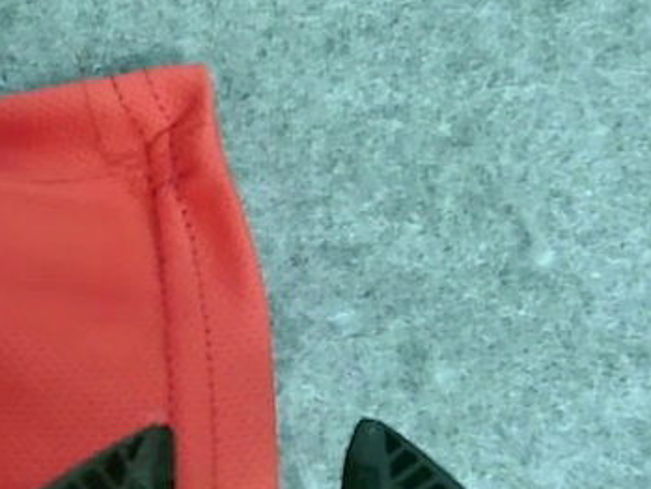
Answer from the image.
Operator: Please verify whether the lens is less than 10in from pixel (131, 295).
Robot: Yes
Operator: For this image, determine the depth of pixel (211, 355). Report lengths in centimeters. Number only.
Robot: 15.2
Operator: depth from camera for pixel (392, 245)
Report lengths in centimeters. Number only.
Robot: 16.7
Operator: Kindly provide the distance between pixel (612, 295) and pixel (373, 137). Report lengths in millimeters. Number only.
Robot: 56
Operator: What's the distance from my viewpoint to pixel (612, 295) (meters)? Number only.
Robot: 0.166
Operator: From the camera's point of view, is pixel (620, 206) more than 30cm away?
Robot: No
